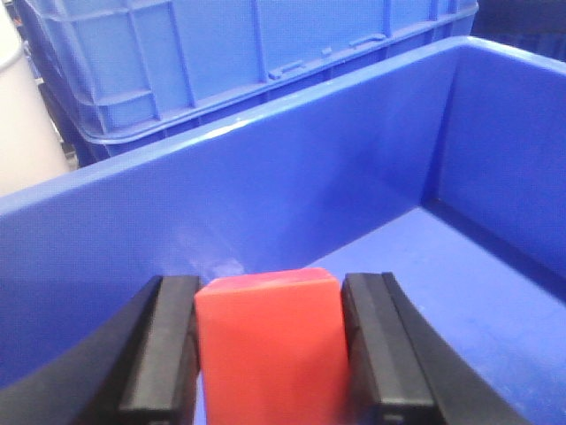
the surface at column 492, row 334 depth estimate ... 354 millimetres
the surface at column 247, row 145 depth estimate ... 333 millimetres
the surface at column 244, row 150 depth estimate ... 334 millimetres
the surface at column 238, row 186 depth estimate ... 347 millimetres
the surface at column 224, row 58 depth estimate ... 373 millimetres
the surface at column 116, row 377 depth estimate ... 71 millimetres
